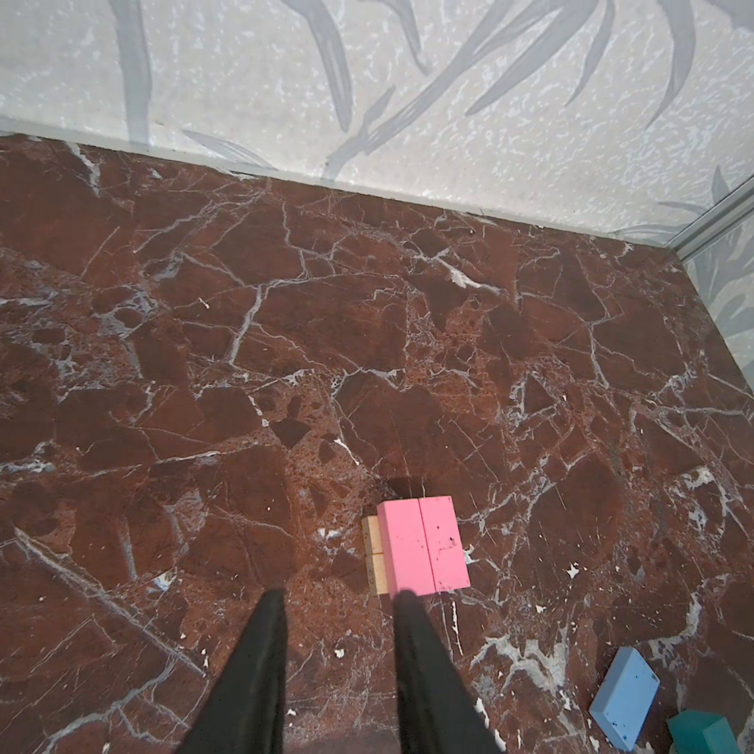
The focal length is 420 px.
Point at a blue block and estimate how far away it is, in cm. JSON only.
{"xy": [622, 702], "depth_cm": 31.6}
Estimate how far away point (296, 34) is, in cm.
37.8
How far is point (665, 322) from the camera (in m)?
0.578
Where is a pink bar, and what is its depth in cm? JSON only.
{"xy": [450, 577], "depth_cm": 30.0}
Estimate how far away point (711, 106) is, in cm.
50.3
